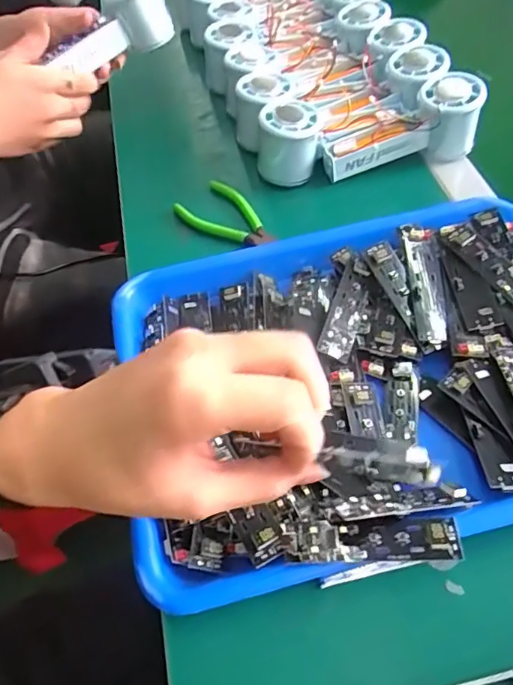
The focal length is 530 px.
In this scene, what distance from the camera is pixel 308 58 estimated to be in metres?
0.572

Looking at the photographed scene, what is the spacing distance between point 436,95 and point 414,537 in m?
0.394

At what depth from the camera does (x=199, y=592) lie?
287mm

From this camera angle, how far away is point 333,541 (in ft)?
0.949

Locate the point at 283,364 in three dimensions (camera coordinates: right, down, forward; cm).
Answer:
(1.1, 0.9, 21.6)

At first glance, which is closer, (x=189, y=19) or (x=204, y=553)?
(x=204, y=553)

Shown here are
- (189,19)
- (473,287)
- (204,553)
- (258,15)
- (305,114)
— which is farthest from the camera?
(189,19)

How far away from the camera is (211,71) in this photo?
61.1cm

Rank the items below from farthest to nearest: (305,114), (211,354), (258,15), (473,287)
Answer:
(258,15)
(305,114)
(473,287)
(211,354)

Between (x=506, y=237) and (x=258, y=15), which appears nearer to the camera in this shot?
(x=506, y=237)

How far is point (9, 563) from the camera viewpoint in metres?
1.051

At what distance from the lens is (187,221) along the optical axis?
49.7 cm

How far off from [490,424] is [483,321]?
0.072m

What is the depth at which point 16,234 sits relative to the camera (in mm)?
554

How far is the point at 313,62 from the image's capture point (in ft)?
1.875

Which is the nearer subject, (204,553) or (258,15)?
(204,553)

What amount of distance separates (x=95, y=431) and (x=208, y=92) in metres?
0.530

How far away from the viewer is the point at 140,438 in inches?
8.32

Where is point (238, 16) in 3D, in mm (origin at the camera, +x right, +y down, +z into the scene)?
(-20, -374, 612)

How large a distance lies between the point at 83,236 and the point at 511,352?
1.583 ft

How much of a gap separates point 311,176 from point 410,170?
9.8 centimetres

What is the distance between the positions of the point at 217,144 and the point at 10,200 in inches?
9.18

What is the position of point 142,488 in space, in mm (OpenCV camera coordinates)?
(-47, 60, 219)
